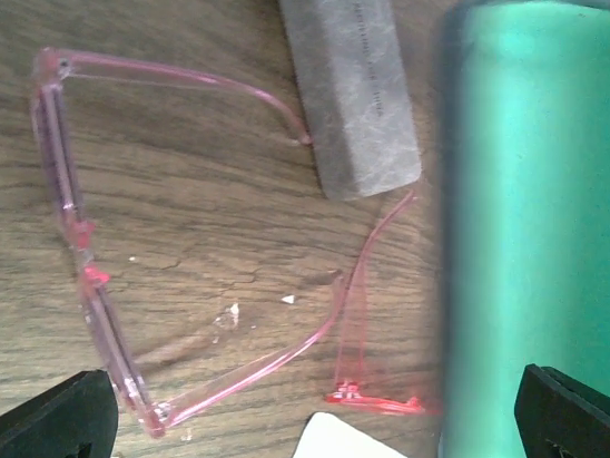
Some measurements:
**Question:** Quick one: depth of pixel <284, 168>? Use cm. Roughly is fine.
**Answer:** 26 cm

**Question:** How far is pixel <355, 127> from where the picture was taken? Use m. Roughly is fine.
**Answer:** 0.25 m

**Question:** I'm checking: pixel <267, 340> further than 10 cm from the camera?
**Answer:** yes

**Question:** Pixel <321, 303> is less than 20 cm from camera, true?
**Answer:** no

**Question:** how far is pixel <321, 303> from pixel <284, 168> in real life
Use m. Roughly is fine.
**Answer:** 0.09 m

